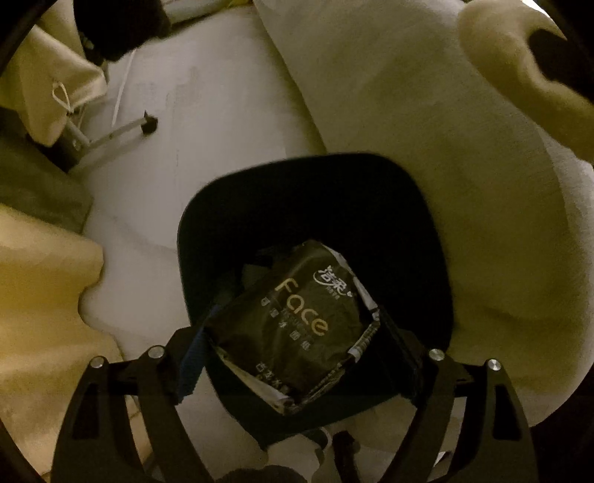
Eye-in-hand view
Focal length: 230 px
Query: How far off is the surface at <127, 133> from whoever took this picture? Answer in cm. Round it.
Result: 44
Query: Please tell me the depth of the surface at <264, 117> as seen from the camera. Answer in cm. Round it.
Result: 49
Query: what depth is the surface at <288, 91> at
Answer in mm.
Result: 513
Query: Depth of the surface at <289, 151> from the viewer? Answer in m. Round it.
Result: 0.48
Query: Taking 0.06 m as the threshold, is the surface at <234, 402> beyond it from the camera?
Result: yes
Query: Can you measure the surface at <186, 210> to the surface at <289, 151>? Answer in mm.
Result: 378
